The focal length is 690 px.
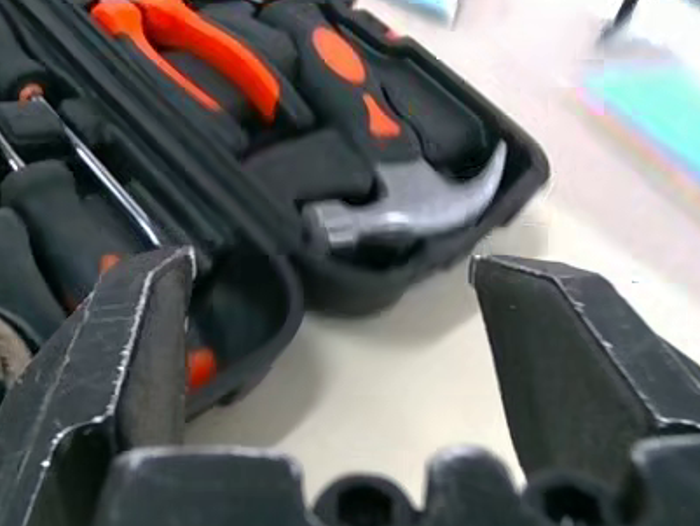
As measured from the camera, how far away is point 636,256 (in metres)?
0.34

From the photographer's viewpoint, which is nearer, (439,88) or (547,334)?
(547,334)

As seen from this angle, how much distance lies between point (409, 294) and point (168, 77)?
0.12 metres

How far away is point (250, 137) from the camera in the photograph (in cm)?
27.0

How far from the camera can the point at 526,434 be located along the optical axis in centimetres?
9.4

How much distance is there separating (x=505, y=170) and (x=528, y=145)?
0.050 ft

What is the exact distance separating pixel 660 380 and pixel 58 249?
172mm

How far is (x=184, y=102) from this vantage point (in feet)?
0.83

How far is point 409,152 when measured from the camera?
0.28m

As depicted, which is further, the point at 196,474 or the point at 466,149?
the point at 466,149

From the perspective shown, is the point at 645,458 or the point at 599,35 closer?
the point at 645,458

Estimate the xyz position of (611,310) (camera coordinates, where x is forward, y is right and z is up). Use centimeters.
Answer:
(7.9, 2.9, -0.5)

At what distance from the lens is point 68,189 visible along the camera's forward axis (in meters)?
0.21

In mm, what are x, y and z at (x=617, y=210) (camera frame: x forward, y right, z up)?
(364, 135, 27)

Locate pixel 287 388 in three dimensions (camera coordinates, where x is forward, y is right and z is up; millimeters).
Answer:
(212, -19, -38)

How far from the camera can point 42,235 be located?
0.652 feet

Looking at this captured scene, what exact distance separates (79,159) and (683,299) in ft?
0.88

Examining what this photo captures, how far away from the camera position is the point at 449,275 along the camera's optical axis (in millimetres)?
279

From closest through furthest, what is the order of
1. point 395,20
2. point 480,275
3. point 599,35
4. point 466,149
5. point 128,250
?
point 480,275 < point 128,250 < point 466,149 < point 395,20 < point 599,35

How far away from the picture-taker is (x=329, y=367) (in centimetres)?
22.2

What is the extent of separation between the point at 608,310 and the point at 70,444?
58 mm

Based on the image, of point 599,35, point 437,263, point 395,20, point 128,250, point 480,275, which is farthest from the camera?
point 599,35

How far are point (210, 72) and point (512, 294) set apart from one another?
223mm
